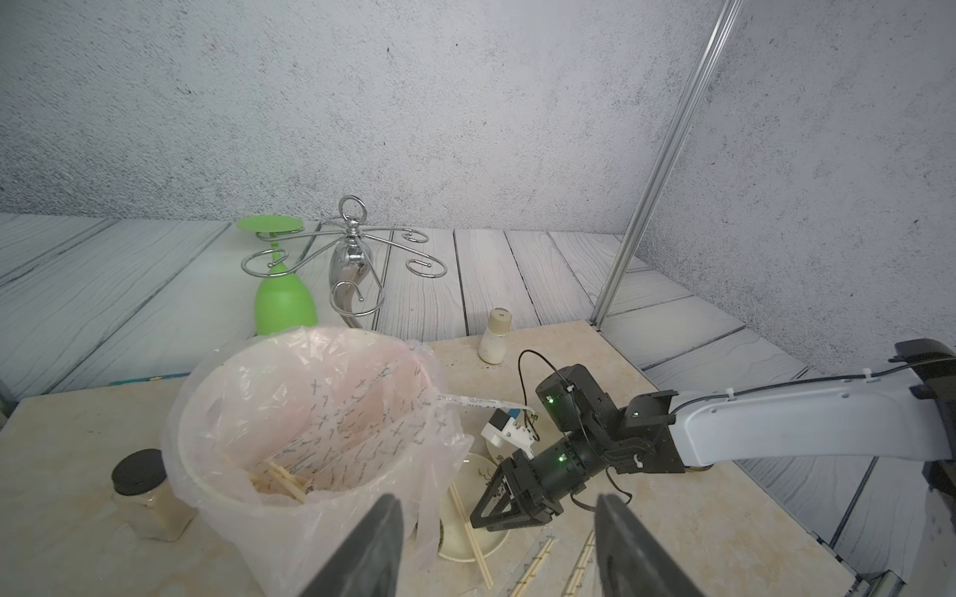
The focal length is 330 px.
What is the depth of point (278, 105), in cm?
44.7
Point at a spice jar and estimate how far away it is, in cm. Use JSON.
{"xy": [157, 515], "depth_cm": 35.1}
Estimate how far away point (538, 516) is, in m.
0.398
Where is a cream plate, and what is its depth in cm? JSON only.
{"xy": [476, 471], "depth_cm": 52.3}
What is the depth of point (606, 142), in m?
0.726
